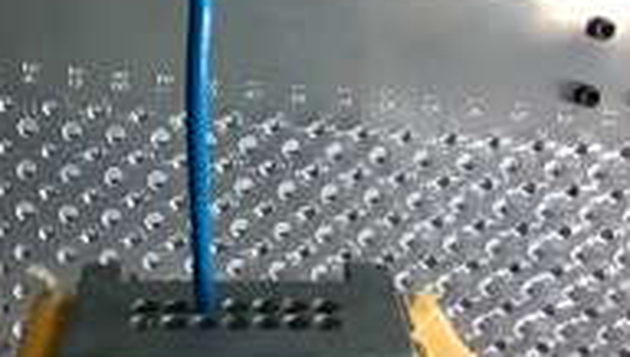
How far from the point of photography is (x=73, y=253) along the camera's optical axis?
0.454 meters

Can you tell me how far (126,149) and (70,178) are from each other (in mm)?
30

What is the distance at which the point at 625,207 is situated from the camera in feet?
1.552

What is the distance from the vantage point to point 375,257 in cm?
46.8

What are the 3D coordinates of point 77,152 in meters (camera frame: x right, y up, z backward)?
(-0.108, 0.012, -0.440)

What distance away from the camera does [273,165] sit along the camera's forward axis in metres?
0.454

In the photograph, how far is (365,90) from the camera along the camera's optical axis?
445mm

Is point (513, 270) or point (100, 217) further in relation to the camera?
point (513, 270)

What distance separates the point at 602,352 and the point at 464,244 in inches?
3.55

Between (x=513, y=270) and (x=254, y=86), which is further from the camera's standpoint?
(x=513, y=270)

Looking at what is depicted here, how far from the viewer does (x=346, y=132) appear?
0.449 m

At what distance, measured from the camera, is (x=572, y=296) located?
1.595ft

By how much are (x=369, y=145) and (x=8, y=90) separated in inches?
6.46

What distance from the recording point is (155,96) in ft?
1.431

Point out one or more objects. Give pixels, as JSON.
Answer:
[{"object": "cable", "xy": [198, 47]}]

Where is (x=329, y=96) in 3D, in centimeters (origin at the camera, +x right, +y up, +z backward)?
(0.6, 3.7, -44.4)

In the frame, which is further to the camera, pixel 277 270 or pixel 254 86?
pixel 277 270

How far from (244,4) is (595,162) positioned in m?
0.175
